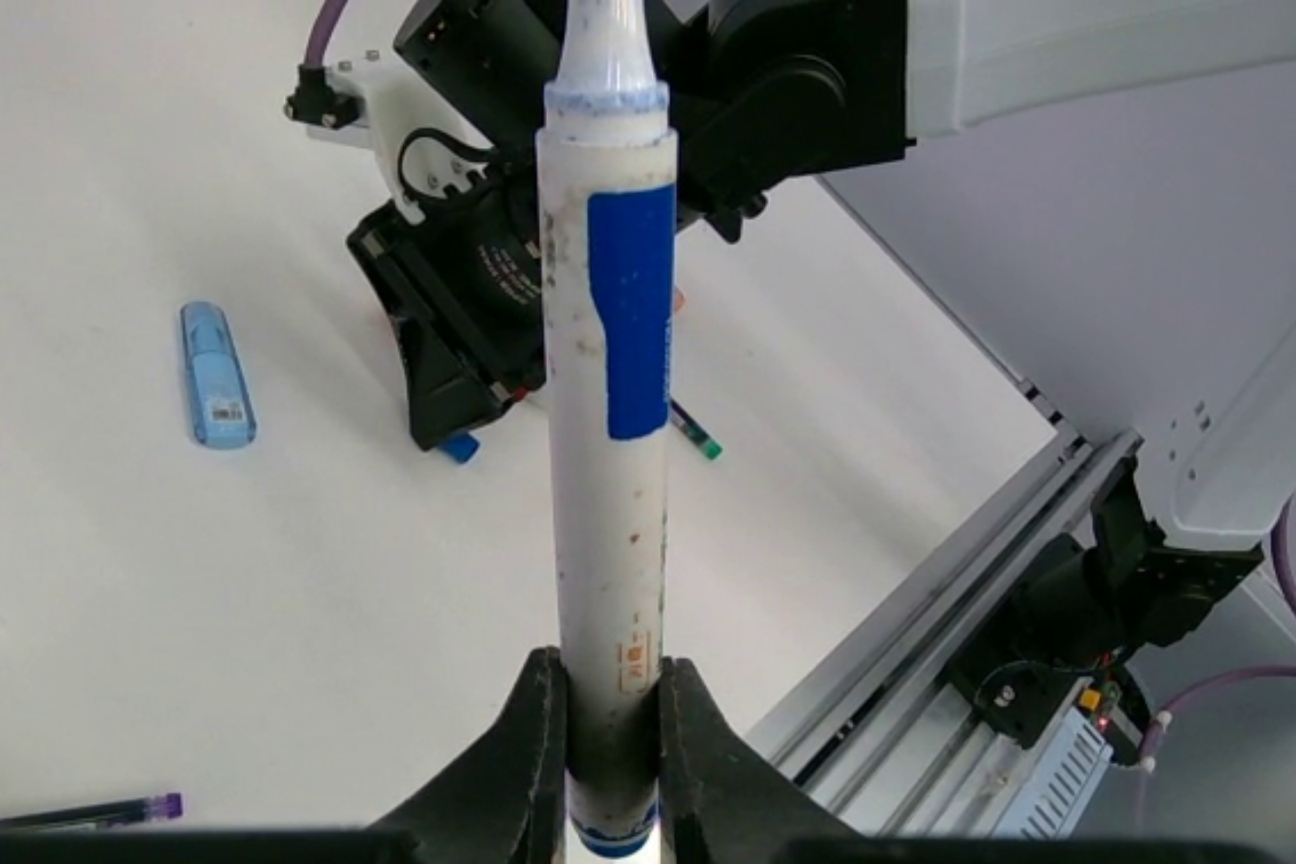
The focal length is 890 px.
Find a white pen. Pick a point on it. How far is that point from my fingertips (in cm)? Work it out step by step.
Where the fingertips would meet: at (625, 673), depth: about 14.9 cm
White pen: at (604, 147), depth: about 8.7 cm
Ahead = object depth - fingertip depth = 8.7 - 14.9 = -6.2 cm
Right of the fingertips: about -0.1 cm
Down from the fingertips: about -5.9 cm
Distance = sqrt(ahead^2 + right^2 + down^2) = sqrt((-6.2)^2 + (-0.1)^2 + (-5.9)^2) = 8.6 cm
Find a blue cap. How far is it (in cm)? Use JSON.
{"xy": [458, 446], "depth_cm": 46.5}
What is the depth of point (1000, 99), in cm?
28.4
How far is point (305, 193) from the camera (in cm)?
52.4
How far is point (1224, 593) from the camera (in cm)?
47.7
